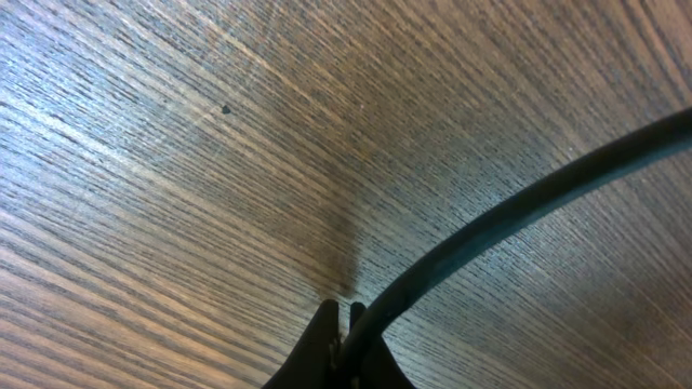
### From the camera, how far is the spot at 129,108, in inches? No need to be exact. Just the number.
3

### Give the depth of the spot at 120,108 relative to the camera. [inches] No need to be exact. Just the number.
3

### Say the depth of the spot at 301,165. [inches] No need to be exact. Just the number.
3

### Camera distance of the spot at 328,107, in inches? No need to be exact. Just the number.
3

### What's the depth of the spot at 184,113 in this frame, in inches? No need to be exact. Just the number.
3

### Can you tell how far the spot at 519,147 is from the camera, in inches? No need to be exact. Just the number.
3

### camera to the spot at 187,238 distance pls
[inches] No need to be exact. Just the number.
4

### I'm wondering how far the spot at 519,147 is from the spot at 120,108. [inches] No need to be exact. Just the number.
4

